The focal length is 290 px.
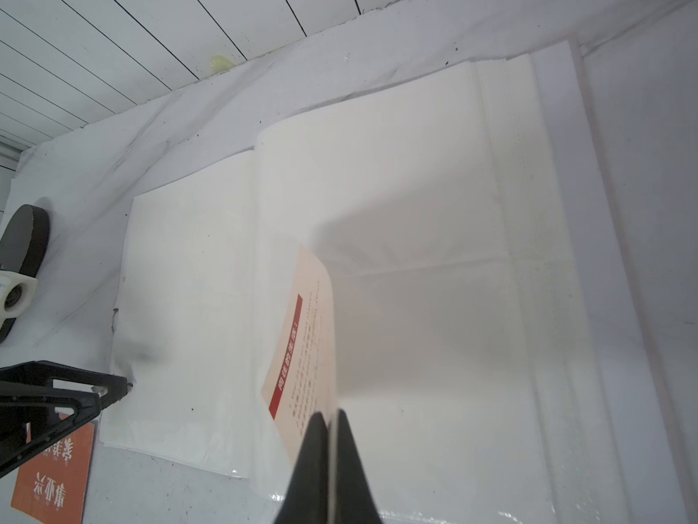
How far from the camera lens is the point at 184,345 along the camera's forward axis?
0.248m

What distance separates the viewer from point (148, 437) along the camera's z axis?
0.800 feet

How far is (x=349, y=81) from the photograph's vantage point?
9.31 inches

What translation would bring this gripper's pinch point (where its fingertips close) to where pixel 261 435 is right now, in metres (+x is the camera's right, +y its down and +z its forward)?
(-0.055, 0.063, 0.106)

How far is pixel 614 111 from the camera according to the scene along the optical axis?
16.3 cm

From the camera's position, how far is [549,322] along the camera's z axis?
15.5cm

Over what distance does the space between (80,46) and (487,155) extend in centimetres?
44.4

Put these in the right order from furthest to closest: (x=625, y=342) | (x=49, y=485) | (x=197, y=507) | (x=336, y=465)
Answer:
(x=49, y=485) → (x=197, y=507) → (x=625, y=342) → (x=336, y=465)

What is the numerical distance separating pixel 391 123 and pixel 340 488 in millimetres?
205

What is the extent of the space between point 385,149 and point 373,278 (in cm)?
8.6

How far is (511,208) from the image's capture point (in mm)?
172

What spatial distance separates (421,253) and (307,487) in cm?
14.1

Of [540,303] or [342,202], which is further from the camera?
[342,202]

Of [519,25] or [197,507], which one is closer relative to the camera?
[519,25]

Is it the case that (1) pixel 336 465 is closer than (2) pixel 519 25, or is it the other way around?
(1) pixel 336 465

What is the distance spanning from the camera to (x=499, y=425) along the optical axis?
15.2cm

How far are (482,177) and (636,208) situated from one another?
0.070 meters

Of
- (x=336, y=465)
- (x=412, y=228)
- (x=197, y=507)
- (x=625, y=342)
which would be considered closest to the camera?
(x=336, y=465)

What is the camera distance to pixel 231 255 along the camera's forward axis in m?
0.247

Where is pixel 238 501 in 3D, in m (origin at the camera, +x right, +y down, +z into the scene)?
(-0.078, 0.156, 0.200)

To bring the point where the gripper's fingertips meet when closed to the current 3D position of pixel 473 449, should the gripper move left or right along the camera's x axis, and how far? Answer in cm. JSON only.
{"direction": "right", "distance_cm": 6.9}

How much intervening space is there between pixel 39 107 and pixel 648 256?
71.2cm

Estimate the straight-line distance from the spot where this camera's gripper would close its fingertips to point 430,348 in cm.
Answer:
9.2

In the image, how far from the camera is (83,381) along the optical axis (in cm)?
23.8

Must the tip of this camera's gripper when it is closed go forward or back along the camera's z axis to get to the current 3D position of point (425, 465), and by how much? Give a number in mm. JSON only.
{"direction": "forward", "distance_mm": 62}

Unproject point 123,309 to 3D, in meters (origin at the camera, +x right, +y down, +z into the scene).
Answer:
(-0.243, 0.048, 0.296)

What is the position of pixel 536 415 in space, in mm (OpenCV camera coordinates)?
(89, 69, 148)
